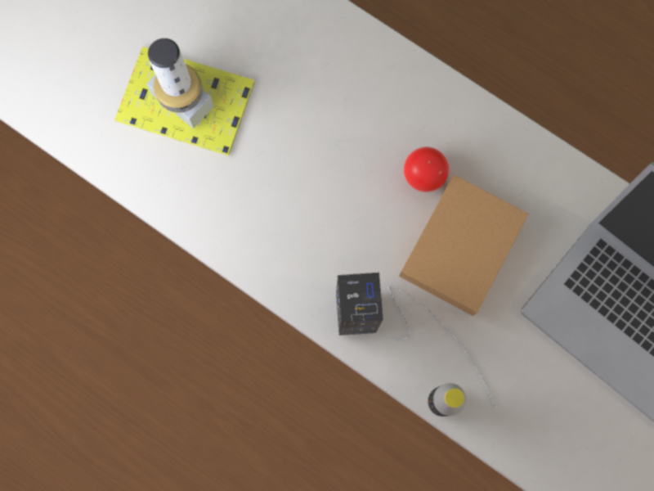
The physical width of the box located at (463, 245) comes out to 15 cm.
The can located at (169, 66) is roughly 5 cm across.
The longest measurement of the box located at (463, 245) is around 21 cm.
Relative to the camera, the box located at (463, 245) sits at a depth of 160 cm.
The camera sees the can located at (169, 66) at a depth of 148 cm.
